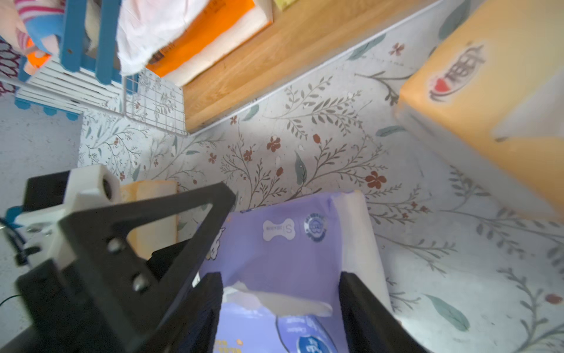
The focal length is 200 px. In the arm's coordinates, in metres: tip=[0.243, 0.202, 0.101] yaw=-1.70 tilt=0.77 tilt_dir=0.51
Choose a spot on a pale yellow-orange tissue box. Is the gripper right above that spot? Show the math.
Pale yellow-orange tissue box: at (480, 104)
Spot straight below the gripper: (333, 247)
Error right in the image ≈ 0.089 m
Error up in the image ≈ 0.083 m
Image right, in the arm's axes = (cos(yaw), sin(yaw)) = (cos(-1.70), sin(-1.70)) = (-0.129, -0.992)
Image up, in the arm's axes = (-sin(yaw), cos(yaw)) = (0.992, -0.129)
Move = error right × image right + error up × image up = 0.089 × (-0.129, -0.992) + 0.083 × (0.992, -0.129) = (0.071, -0.099) m
Goal = tip + move = (0.243, 0.202) + (0.071, -0.099) = (0.314, 0.103) m
Length of the move = √(0.071² + (-0.099)²) = 0.122 m
Lined up (within 0.02 m)? 0.122 ≥ 0.02, so no
